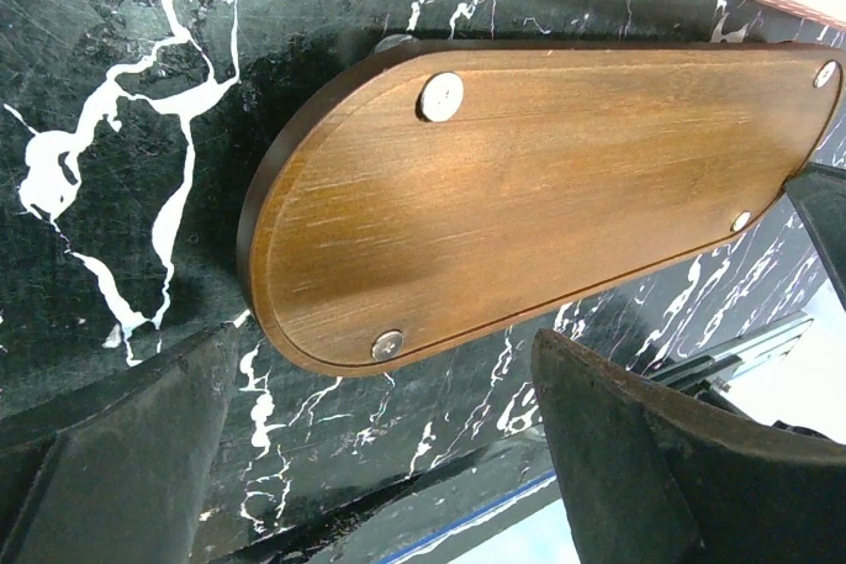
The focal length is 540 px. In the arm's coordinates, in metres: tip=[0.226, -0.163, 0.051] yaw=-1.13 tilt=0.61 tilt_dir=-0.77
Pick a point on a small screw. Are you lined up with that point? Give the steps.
Small screw: pixel (386, 347)
Spot straight below the gripper: (359, 312)
Error right in the image ≈ 0.009 m
Error up in the image ≈ -0.021 m
Image right, in the arm's axes = (cos(yaw), sin(yaw)) = (cos(-1.13), sin(-1.13)) = (0.427, -0.904)
Image up, in the arm's axes = (-sin(yaw), cos(yaw)) = (0.904, 0.427)
Move = error right × image right + error up × image up = 0.009 × (0.427, -0.904) + (-0.021) × (0.904, 0.427) = (-0.015, -0.017) m
Goal = tip + move = (0.226, -0.163) + (-0.015, -0.017) = (0.211, -0.180) m
Length of the move = √((-0.015)² + (-0.017)²) = 0.023 m
Lined up (within 0.02 m)? 0.023 ≥ 0.02, so no
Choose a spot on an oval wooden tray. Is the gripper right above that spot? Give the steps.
Oval wooden tray: pixel (431, 230)
Spot straight below the gripper: (359, 312)
Error right in the image ≈ 0.023 m
Error up in the image ≈ 0.021 m
Image right, in the arm's axes = (cos(yaw), sin(yaw)) = (cos(-1.13), sin(-1.13)) = (0.427, -0.904)
Image up, in the arm's axes = (-sin(yaw), cos(yaw)) = (0.904, 0.427)
Move = error right × image right + error up × image up = 0.023 × (0.427, -0.904) + 0.021 × (0.904, 0.427) = (0.029, -0.012) m
Goal = tip + move = (0.226, -0.163) + (0.029, -0.012) = (0.255, -0.175) m
Length of the move = √(0.029² + (-0.012)²) = 0.031 m
Lined up (within 0.02 m)? 0.031 ≥ 0.02, so no
